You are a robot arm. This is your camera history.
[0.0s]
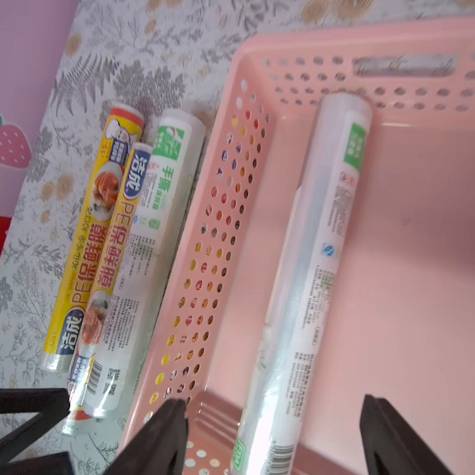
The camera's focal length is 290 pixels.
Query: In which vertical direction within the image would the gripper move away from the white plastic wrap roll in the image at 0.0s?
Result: Down
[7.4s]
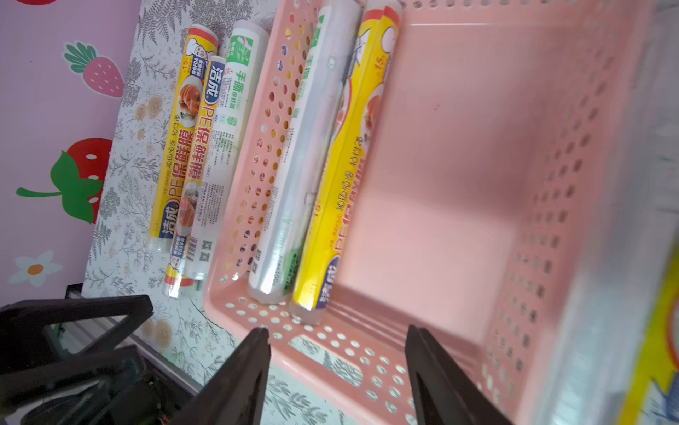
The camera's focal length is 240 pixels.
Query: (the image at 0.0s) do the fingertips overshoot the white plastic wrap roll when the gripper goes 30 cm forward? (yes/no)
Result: Yes
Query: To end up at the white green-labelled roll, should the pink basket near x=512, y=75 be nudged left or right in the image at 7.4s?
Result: Left
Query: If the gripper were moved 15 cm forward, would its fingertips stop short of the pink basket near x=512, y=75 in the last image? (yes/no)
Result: Yes
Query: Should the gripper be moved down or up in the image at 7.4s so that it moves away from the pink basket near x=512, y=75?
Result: Down
